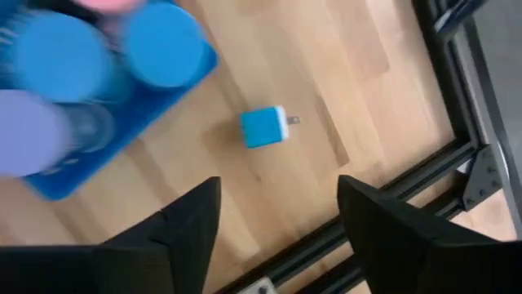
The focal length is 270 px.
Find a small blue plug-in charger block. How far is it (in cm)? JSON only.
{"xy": [264, 129], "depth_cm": 24.6}
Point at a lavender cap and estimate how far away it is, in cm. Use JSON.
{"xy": [29, 130], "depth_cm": 13.9}
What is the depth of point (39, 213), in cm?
23.4
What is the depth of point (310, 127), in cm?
28.6
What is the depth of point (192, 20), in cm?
15.3
